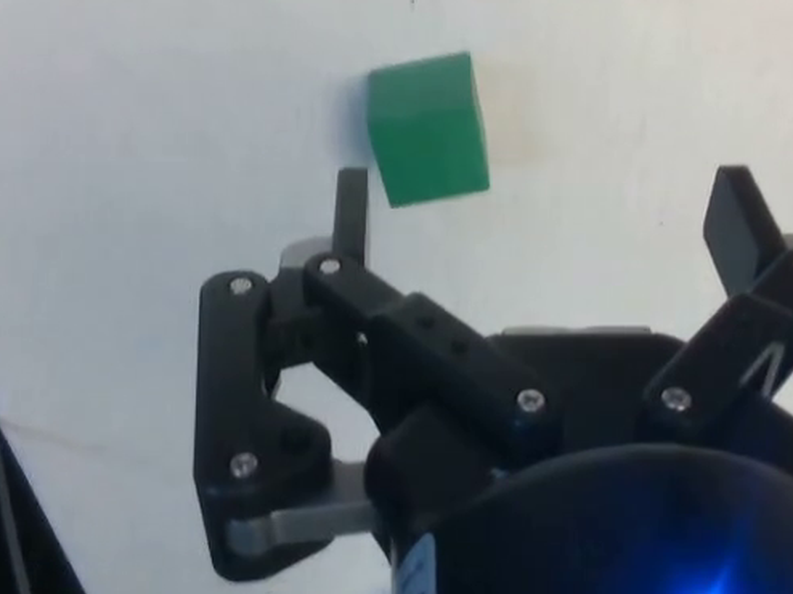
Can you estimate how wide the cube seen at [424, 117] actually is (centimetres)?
5.1
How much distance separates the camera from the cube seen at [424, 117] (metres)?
0.441
